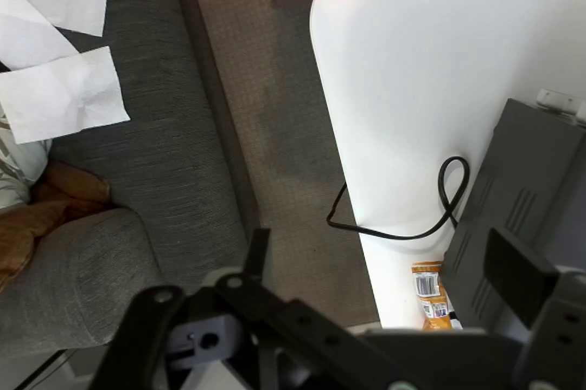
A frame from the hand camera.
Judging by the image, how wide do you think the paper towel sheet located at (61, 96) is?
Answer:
Around 15.1 cm, I'd say.
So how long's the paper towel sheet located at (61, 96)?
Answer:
25.4 cm, roughly.
